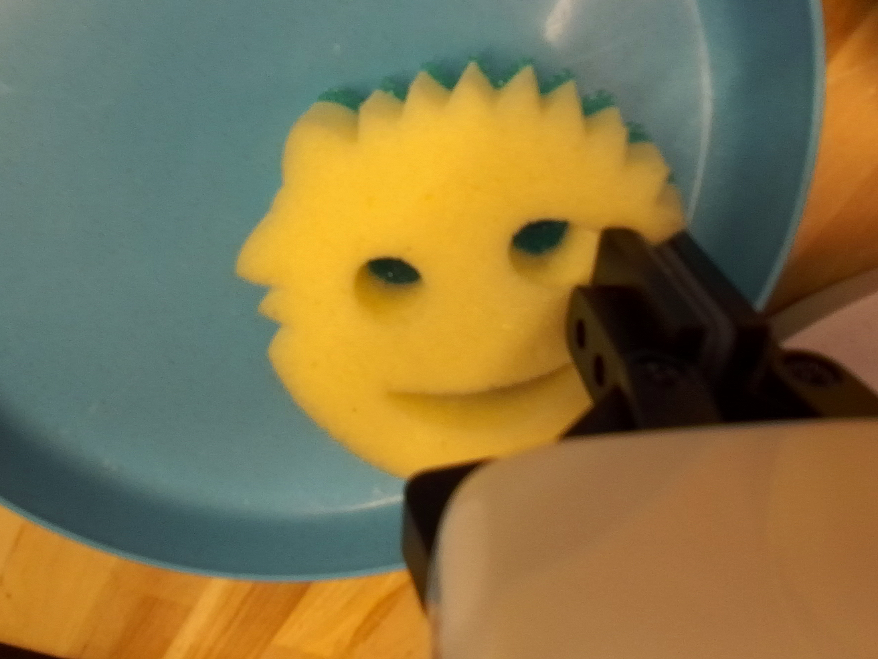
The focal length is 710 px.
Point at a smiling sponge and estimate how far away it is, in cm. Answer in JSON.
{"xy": [421, 246], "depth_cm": 15.1}
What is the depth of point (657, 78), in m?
0.18
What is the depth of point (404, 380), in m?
0.17
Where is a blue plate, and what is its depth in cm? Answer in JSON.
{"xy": [29, 95], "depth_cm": 17.5}
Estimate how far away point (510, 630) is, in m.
0.06
